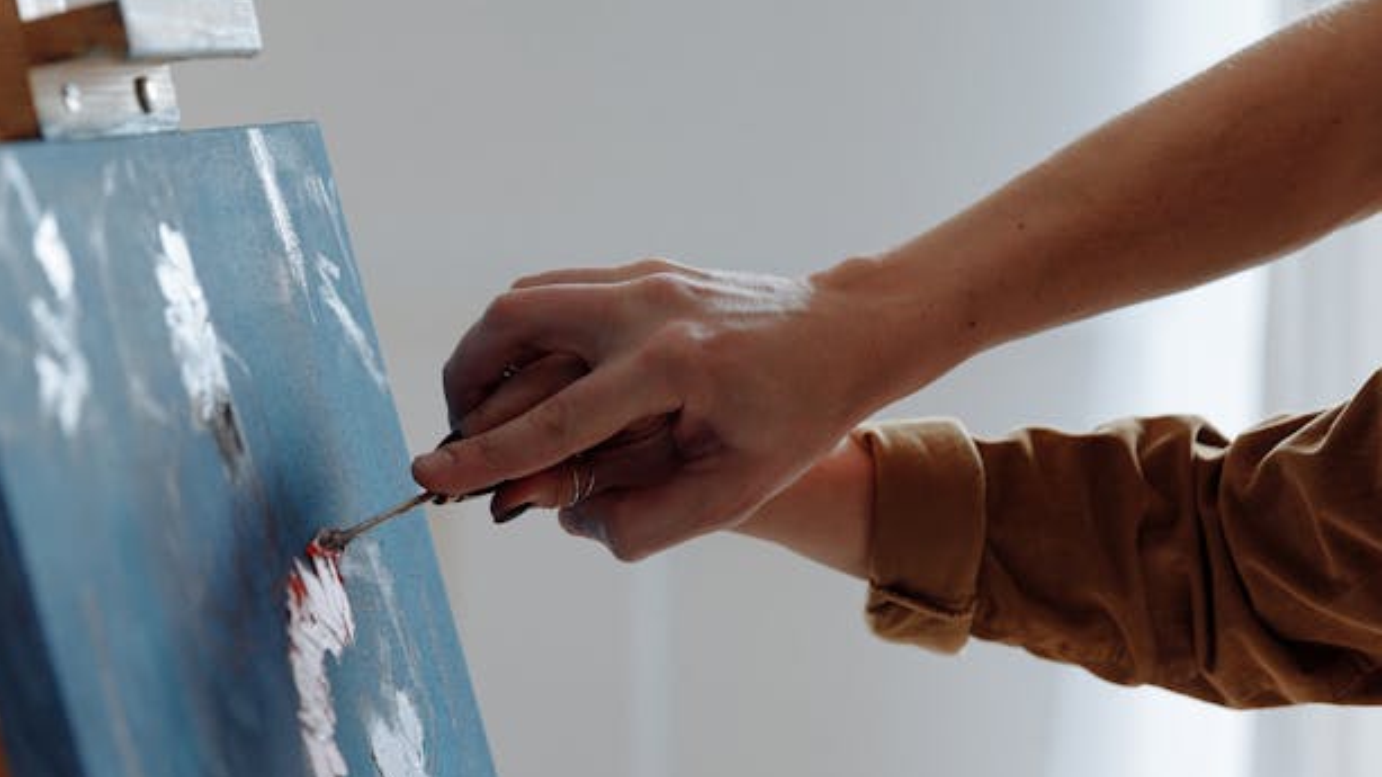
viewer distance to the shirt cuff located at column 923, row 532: 1181 mm
